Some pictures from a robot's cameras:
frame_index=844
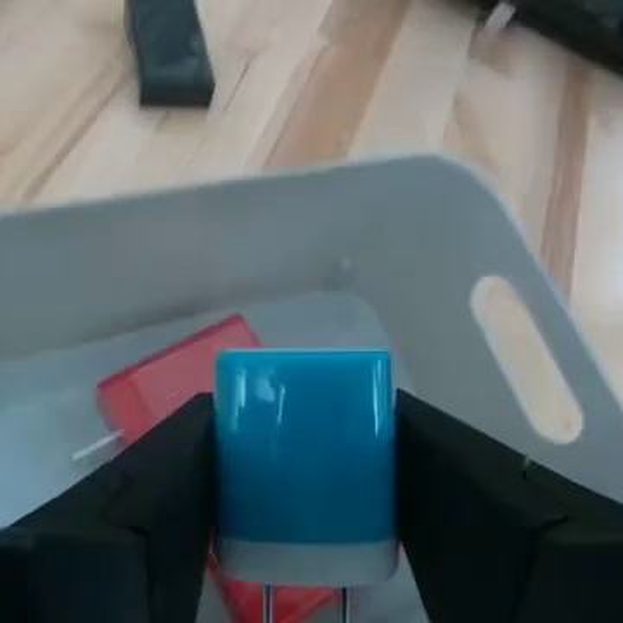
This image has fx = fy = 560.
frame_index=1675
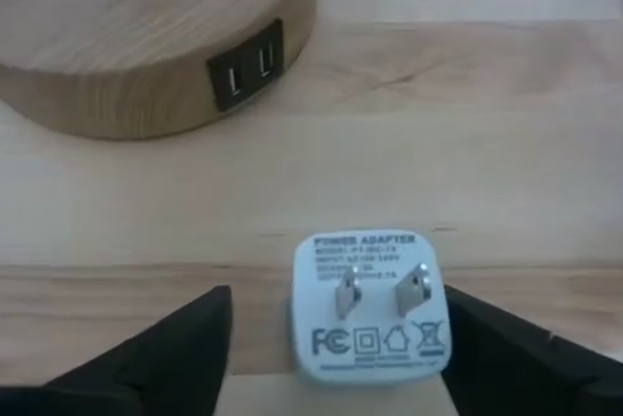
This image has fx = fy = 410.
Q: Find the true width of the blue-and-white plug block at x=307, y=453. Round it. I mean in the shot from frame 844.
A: about 1 inch
